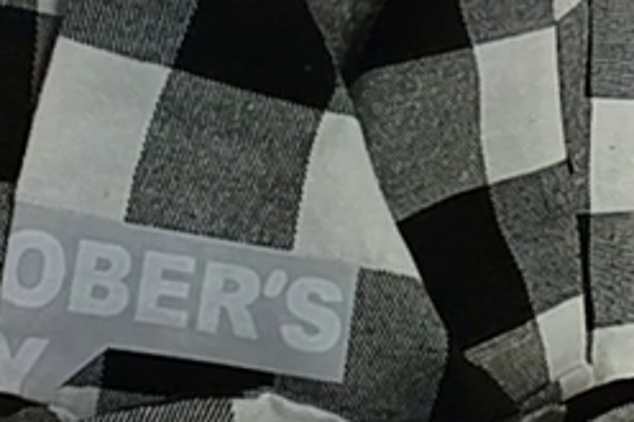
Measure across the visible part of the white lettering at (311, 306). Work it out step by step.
Physical span ≈ 1.7 cm
Opposite edges: (311, 277), (311, 351)
Span in the image = 351 - 277 = 74 px
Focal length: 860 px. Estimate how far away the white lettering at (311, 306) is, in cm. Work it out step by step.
Depth = focal length × physical span / span in the image = 860 × 1.7 / 74 = 19.8 cm
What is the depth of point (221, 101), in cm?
18.2
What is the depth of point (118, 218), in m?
0.169
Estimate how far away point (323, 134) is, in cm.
19.4
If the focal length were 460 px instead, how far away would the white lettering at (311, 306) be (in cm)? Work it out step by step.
Depth = focal length × physical span / span in the image = 460 × 1.7 / 74 = 10.6 cm
